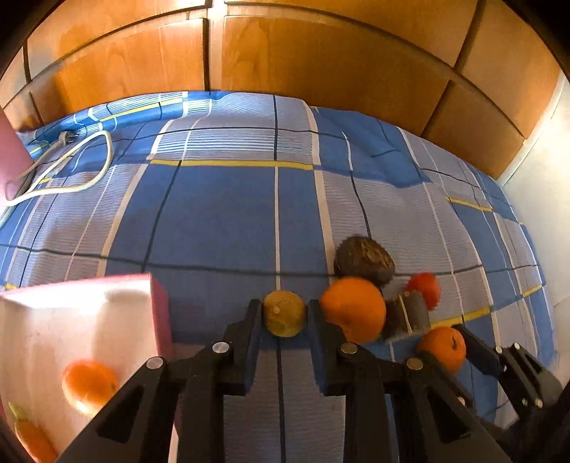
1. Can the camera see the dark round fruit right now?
yes
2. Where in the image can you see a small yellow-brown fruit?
(284, 313)
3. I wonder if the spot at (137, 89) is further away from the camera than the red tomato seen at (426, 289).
yes
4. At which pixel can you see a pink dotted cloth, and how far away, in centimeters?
No pink dotted cloth in view, so I can't say.
